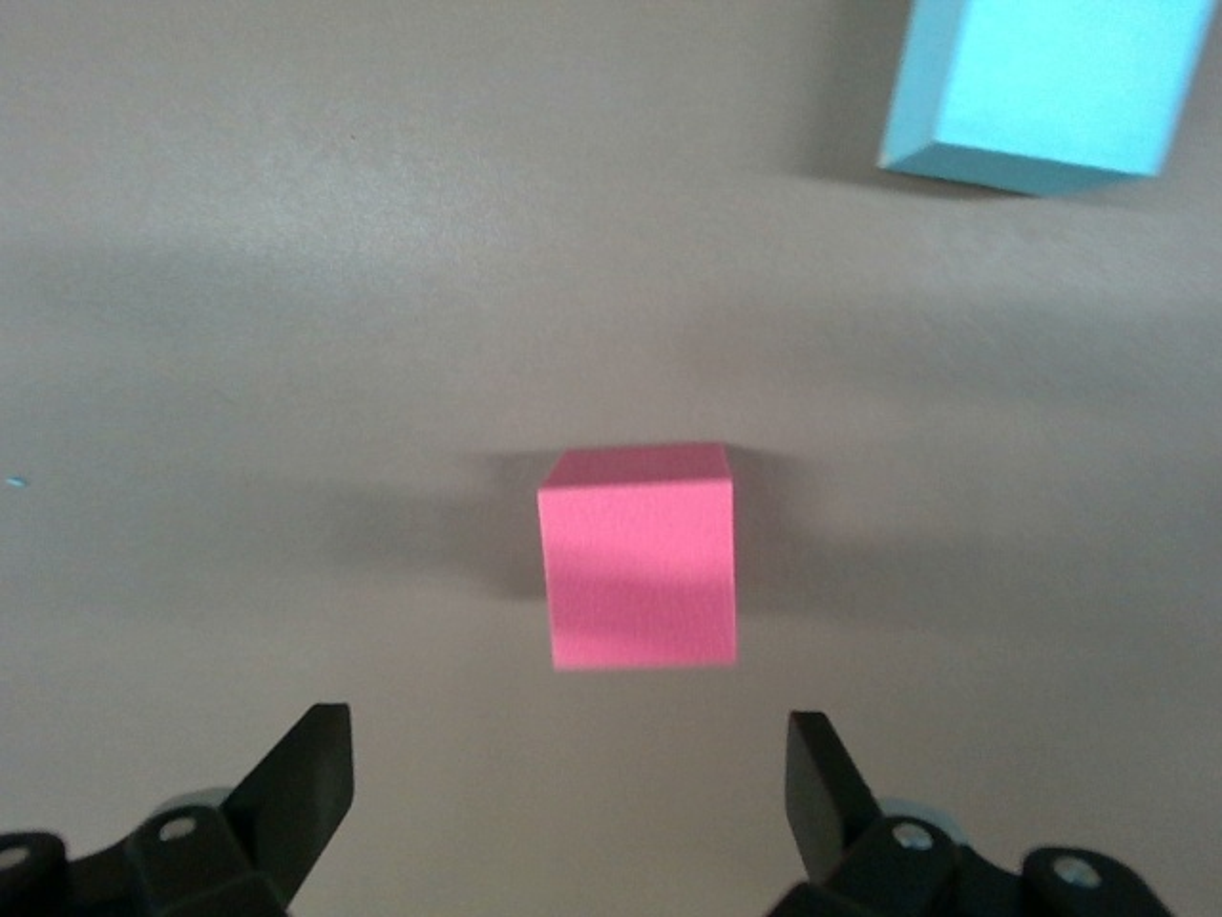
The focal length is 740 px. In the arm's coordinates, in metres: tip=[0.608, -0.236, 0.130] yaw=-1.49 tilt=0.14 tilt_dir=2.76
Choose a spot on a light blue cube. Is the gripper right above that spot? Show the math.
Light blue cube: at (1043, 86)
Going straight down, the gripper lands at: (598, 616)
Gap right in the picture ≈ 0.119 m
Gap up in the picture ≈ 0.149 m
Picture right, in the arm's axes = (cos(yaw), sin(yaw)) = (cos(-1.49), sin(-1.49)) = (0.081, -0.997)
Picture up, in the arm's axes = (-sin(yaw), cos(yaw)) = (0.997, 0.081)
Move = gap right × picture right + gap up × picture up = 0.119 × (0.081, -0.997) + 0.149 × (0.997, 0.081) = (0.158, -0.107) m
Target = tip + move = (0.608, -0.236) + (0.158, -0.107) = (0.766, -0.343) m
Distance to move = √(0.158² + (-0.107)²) = 0.191 m
Lined up (within 0.02 m)? 0.191 ≥ 0.02, so no
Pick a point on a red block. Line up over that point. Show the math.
Red block: at (638, 554)
Going straight down, the gripper lands at: (598, 616)
Gap right in the picture ≈ 0.013 m
Gap up in the picture ≈ 0.021 m
Picture right, in the arm's axes = (cos(yaw), sin(yaw)) = (cos(-1.49), sin(-1.49)) = (0.081, -0.997)
Picture up, in the arm's axes = (-sin(yaw), cos(yaw)) = (0.997, 0.081)
Move = gap right × picture right + gap up × picture up = 0.013 × (0.081, -0.997) + 0.021 × (0.997, 0.081) = (0.022, -0.011) m
Target = tip + move = (0.608, -0.236) + (0.022, -0.011) = (0.630, -0.247) m
Distance to move = √(0.022² + (-0.011)²) = 0.025 m
Lined up already (within 0.02 m)? 0.025 ≥ 0.02, so no
